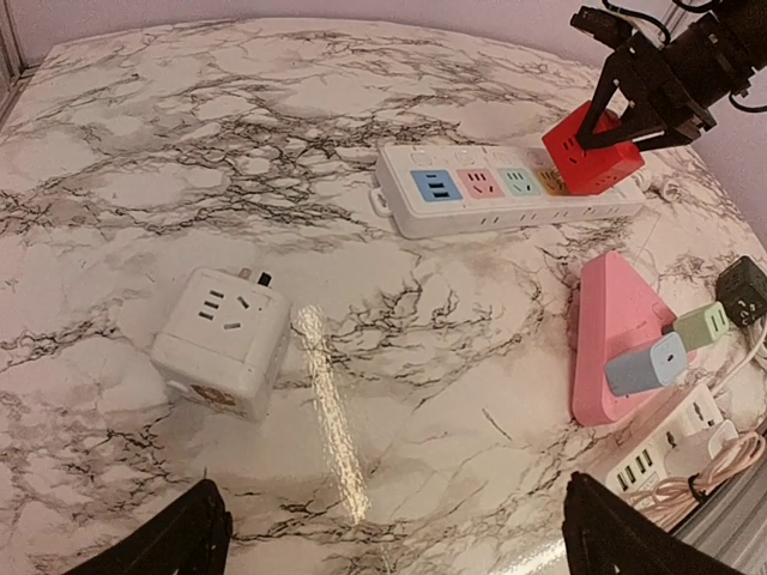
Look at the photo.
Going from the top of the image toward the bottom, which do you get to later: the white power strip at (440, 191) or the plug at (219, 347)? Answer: the plug
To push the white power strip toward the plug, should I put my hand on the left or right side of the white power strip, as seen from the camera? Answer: right
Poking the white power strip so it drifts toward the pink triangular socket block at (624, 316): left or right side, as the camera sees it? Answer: left
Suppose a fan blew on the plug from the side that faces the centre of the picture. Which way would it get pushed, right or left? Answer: left
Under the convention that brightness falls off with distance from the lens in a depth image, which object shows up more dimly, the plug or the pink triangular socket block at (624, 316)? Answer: the pink triangular socket block
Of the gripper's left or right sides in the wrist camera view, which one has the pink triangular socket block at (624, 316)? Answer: right
